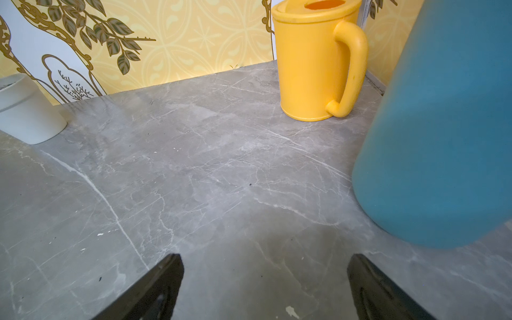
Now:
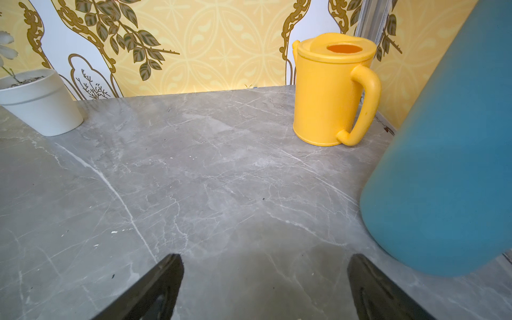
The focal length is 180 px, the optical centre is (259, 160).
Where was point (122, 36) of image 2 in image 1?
[91, 28]
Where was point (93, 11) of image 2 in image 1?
[55, 3]
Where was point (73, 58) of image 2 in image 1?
[46, 60]
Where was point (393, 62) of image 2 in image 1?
[388, 17]
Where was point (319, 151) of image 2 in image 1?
[309, 127]
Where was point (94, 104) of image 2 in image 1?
[79, 106]
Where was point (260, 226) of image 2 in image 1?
[247, 213]
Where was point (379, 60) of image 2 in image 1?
[373, 17]
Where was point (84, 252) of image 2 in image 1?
[72, 257]
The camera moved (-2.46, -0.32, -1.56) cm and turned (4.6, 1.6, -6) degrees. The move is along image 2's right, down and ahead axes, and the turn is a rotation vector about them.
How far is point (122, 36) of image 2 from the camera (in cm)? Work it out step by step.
Same point in image 1: (91, 28)
Lens distortion: small, but non-square pixels can throw off triangulation
Depth by eye ≈ 38.3 cm
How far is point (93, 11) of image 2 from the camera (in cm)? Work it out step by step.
Same point in image 1: (55, 3)
Lens distortion: small, but non-square pixels can throw off triangulation
Depth by eye ≈ 35.6 cm
